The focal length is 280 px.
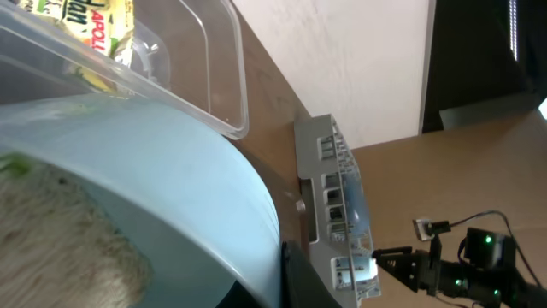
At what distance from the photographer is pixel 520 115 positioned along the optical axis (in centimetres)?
103.9

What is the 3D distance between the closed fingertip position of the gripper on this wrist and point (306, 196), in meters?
0.57

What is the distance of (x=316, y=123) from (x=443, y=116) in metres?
0.60

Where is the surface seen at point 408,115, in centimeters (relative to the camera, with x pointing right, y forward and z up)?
(47.7, 98.7, 13.8)

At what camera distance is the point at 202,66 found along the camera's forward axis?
0.26 meters

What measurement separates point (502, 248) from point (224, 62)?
1.776 ft

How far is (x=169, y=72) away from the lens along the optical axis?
28.9cm

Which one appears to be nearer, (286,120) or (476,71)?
(286,120)

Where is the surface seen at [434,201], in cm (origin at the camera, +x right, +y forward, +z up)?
(60.9, 105.6, -17.9)

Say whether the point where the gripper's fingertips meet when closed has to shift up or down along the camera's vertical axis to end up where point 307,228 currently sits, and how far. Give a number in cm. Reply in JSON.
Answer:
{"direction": "down", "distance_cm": 13.2}

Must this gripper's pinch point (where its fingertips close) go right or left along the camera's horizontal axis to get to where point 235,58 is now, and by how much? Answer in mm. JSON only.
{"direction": "left", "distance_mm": 35}

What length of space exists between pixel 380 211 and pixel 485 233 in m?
0.65

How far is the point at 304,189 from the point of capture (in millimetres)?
661

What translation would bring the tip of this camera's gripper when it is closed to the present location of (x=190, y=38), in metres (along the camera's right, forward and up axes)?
(-0.081, 0.169, 0.145)

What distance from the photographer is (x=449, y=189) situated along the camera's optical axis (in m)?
1.05

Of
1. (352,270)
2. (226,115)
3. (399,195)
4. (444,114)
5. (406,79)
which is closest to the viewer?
(226,115)

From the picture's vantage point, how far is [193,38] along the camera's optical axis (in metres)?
0.26

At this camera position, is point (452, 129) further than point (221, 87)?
Yes

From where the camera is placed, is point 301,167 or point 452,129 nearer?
point 301,167

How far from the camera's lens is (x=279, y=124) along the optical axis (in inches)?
24.95

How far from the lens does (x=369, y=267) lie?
0.83 m

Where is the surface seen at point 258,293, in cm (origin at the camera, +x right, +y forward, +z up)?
(-0.4, 6.1, -3.0)

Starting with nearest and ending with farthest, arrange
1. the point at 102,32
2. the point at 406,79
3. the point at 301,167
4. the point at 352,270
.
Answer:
the point at 102,32
the point at 352,270
the point at 301,167
the point at 406,79

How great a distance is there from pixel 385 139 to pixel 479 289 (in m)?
0.77

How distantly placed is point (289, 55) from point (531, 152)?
976 millimetres

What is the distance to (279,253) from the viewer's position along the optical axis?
0.275 ft

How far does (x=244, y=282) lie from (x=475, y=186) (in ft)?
4.00
